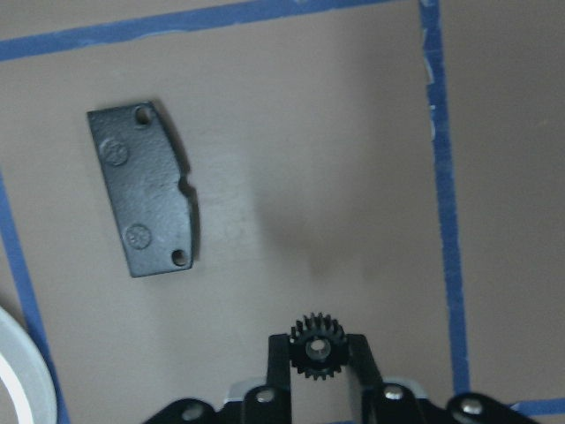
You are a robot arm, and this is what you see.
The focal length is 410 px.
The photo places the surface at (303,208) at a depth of 221 millimetres.
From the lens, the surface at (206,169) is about 218 millimetres away.
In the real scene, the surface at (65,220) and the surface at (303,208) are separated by 131 millimetres, point to point.
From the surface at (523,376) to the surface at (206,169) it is 217 millimetres.
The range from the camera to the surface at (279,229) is 224 millimetres.
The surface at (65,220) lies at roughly 226 millimetres from the camera.
